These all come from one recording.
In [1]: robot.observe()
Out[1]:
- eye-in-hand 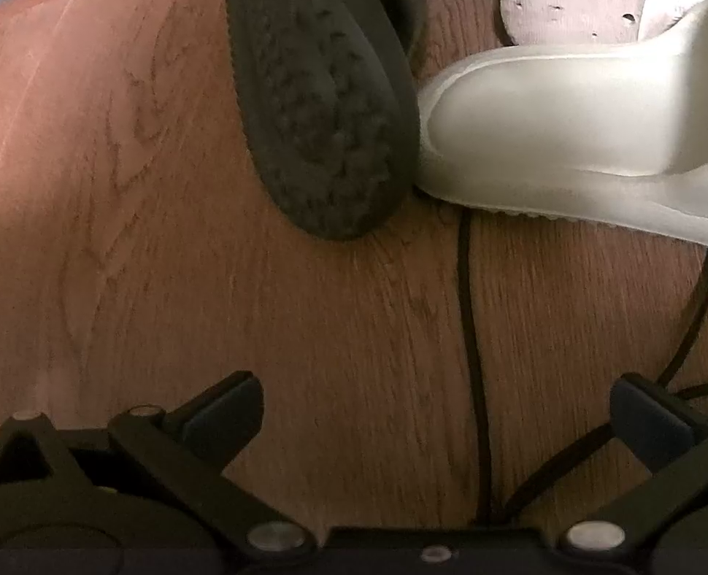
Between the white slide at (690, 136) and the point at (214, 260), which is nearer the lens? The white slide at (690, 136)
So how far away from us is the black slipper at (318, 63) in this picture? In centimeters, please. 15.6 centimeters
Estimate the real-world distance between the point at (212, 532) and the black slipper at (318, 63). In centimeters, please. 13.6 centimeters
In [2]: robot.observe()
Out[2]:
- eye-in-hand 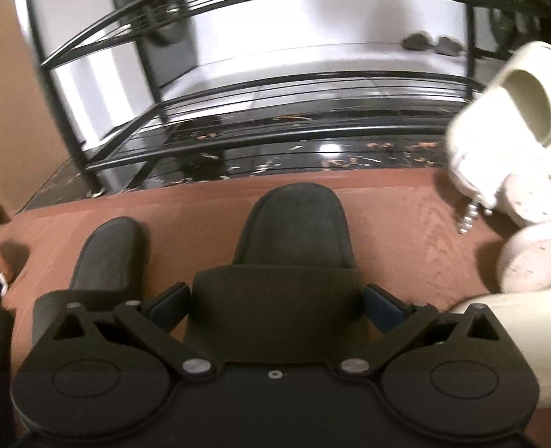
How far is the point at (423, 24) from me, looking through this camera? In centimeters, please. 107.6 centimeters
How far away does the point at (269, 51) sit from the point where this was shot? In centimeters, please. 132.5 centimeters
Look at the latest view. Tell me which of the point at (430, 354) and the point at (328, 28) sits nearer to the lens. The point at (430, 354)
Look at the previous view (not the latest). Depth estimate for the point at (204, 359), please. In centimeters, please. 21.2 centimeters
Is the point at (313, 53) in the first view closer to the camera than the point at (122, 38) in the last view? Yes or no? Yes
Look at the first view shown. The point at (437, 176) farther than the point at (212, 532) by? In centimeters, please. 13.9 centimeters
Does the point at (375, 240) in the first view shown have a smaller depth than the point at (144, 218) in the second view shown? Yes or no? Yes
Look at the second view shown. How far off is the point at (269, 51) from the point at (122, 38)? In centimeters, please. 114.3 centimeters
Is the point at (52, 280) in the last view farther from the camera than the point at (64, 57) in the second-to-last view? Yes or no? No
